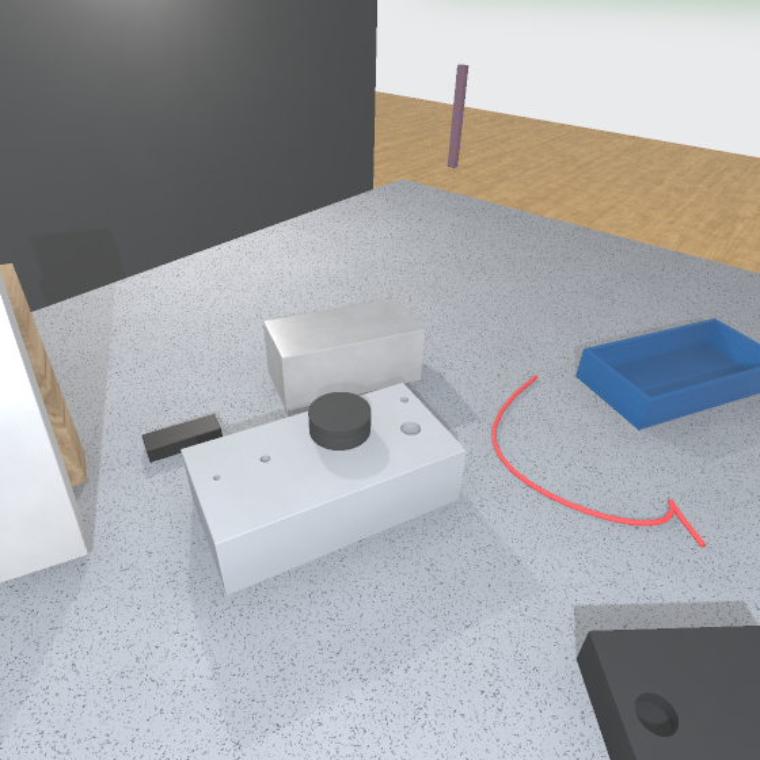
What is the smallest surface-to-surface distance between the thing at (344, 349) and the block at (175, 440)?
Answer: 6 cm.
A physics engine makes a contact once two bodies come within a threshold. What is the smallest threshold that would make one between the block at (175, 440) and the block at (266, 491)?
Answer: 5 cm.
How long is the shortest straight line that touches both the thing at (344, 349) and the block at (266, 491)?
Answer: 6 cm.
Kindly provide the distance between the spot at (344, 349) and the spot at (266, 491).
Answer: 17 cm.
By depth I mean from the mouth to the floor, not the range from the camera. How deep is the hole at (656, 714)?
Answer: 1 cm.
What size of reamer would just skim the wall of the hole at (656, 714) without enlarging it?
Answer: 2 cm.
